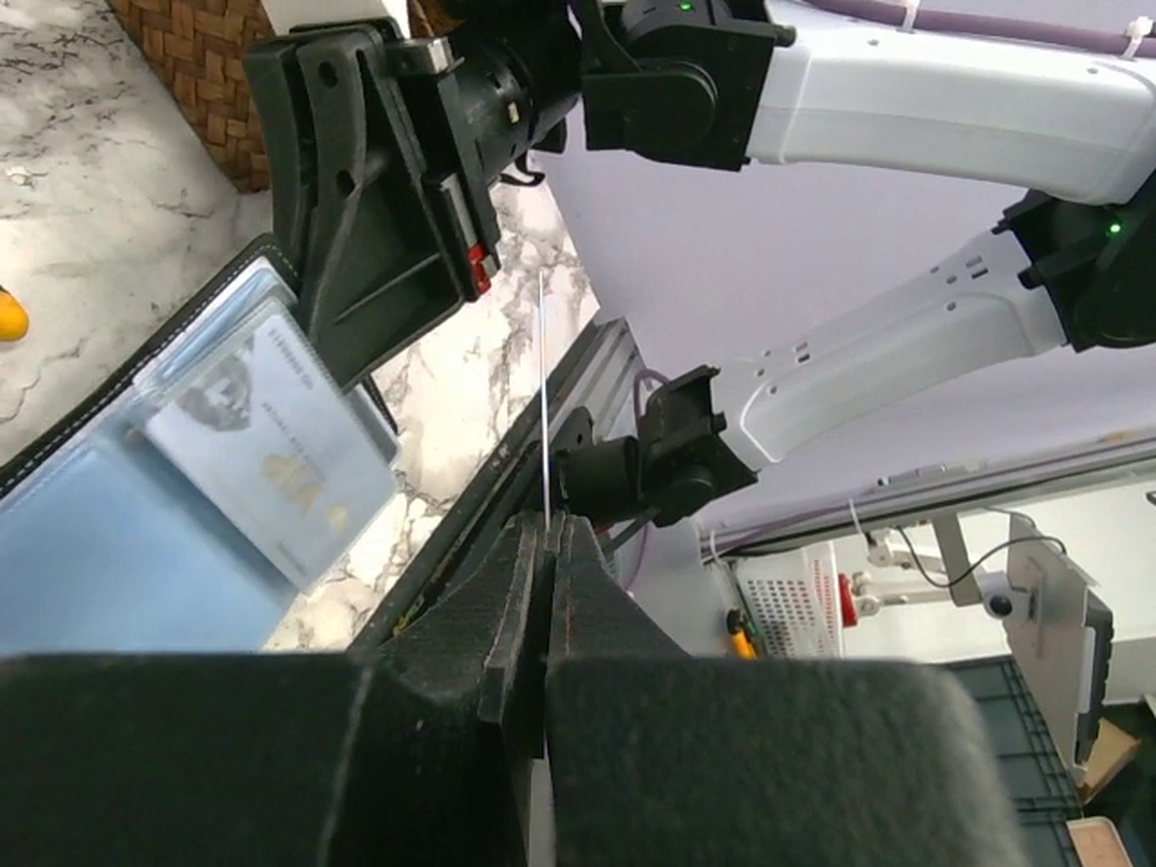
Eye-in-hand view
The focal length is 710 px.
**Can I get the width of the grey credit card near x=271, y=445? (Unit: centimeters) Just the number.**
5.7

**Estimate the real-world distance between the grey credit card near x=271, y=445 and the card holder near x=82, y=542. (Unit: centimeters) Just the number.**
5.7

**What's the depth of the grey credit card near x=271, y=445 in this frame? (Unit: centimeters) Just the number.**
22.3

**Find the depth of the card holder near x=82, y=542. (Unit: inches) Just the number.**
7.7

